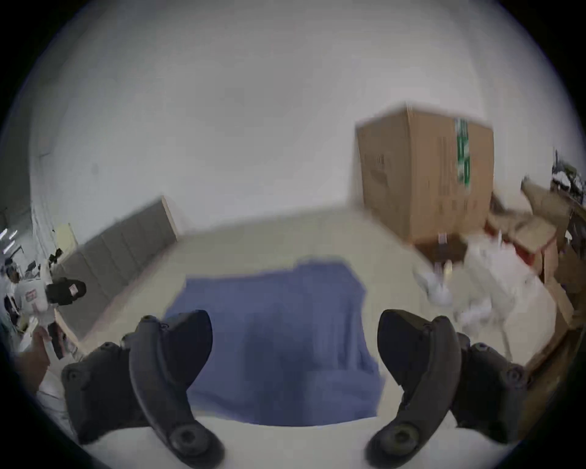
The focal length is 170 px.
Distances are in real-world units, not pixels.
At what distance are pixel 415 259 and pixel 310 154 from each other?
0.842m

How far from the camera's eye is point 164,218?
3.770 ft

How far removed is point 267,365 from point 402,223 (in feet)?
2.156

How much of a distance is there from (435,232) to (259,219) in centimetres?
106.6

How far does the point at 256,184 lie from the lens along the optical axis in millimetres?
1117

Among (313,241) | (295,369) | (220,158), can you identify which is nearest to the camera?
(295,369)

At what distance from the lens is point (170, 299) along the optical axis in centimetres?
55.8

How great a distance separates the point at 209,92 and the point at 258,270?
1.186m

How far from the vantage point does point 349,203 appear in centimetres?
114.3

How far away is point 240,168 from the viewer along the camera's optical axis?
1071 millimetres

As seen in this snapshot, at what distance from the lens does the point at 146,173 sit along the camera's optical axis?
3.536 feet

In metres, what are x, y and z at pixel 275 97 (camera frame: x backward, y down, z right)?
(-0.848, -0.844, -0.107)

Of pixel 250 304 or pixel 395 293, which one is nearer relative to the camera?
pixel 395 293

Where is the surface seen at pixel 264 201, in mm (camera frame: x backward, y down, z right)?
(-1168, -227, -197)

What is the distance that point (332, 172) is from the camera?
1056mm

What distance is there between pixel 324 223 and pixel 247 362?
0.766m

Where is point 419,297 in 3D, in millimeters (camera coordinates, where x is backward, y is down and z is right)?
(-378, 173, 351)

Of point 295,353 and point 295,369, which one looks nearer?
point 295,369

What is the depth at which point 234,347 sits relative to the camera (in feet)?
1.187

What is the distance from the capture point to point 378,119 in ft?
1.929

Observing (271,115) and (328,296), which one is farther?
(271,115)

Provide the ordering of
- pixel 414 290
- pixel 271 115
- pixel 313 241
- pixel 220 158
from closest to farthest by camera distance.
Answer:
pixel 414 290 → pixel 313 241 → pixel 271 115 → pixel 220 158

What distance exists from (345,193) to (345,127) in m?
0.439
